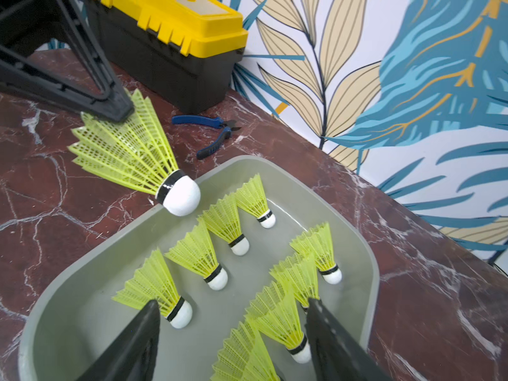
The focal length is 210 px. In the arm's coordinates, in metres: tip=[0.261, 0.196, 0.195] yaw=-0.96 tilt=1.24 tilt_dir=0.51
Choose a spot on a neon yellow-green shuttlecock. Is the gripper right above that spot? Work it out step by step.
Neon yellow-green shuttlecock: at (232, 365)
Spot straight below the gripper: (185, 365)
Gap right in the picture: about 0.049 m
Gap up in the picture: about 0.001 m
Picture right, in the arm's axes = (cos(yaw), sin(yaw)) = (cos(-0.96), sin(-0.96)) = (0.574, -0.819)
Picture up, in the arm's axes = (-sin(yaw), cos(yaw)) = (0.819, 0.574)
Move = gap right * picture right + gap up * picture up = 0.049 * (0.574, -0.819) + 0.001 * (0.819, 0.574) = (0.029, -0.040) m
New position = tip + move = (0.261, 0.196) + (0.029, -0.040) = (0.290, 0.156) m
Length of the move = sqrt(0.029^2 + (-0.040)^2) = 0.049 m
Lined up (within 0.02 m)? 0.049 >= 0.02, so no
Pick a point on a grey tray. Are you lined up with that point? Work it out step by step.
Grey tray: at (75, 322)
Spot straight below the gripper: (185, 365)
Gap right in the picture: about -0.112 m
Gap up in the picture: about 0.026 m
Picture right, in the arm's axes = (cos(yaw), sin(yaw)) = (cos(-0.96), sin(-0.96)) = (0.574, -0.819)
Picture up, in the arm's axes = (-sin(yaw), cos(yaw)) = (0.819, 0.574)
Move = gap right * picture right + gap up * picture up = -0.112 * (0.574, -0.819) + 0.026 * (0.819, 0.574) = (-0.043, 0.107) m
New position = tip + move = (0.261, 0.196) + (-0.043, 0.107) = (0.218, 0.303) m
Length of the move = sqrt((-0.043)^2 + 0.107^2) = 0.115 m
Lined up (within 0.02 m)? 0.115 >= 0.02, so no
